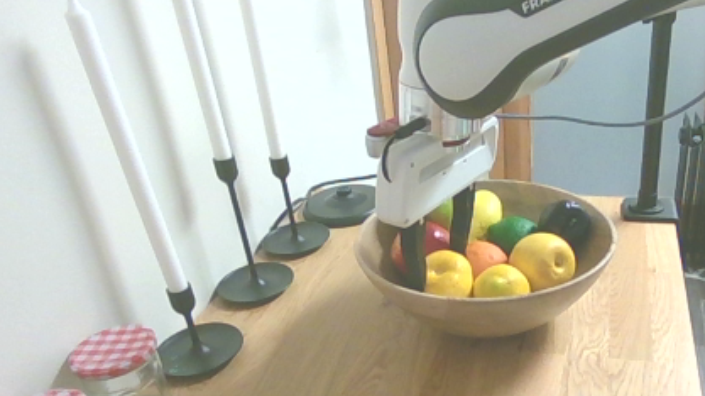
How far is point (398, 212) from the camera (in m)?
0.644
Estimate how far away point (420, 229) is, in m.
0.694
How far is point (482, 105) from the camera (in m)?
0.529
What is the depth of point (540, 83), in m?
0.576
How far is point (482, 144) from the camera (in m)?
0.756
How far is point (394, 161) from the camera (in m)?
0.632
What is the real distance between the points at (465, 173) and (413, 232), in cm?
9.5
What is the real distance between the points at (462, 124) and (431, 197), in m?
0.080
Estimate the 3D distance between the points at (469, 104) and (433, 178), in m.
0.158
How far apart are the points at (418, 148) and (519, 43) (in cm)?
17.7
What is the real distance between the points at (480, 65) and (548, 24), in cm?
5.8
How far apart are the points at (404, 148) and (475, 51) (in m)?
0.157
